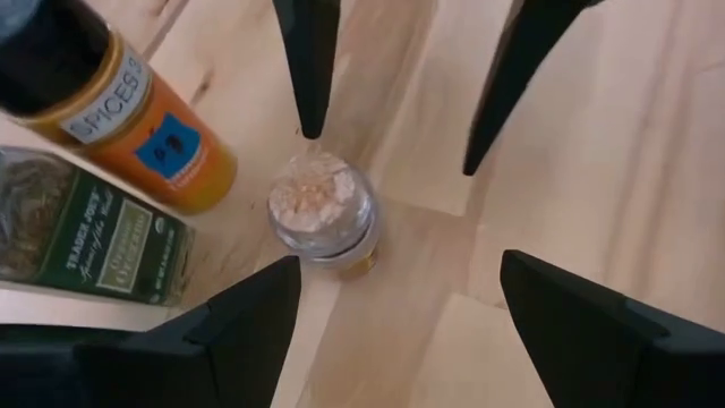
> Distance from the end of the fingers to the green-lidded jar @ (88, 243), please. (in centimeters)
The gap is 11.2 cm.
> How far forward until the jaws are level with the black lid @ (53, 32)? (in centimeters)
Approx. 2.0 cm.
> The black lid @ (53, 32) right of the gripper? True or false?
False.
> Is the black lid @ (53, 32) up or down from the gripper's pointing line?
Move up.
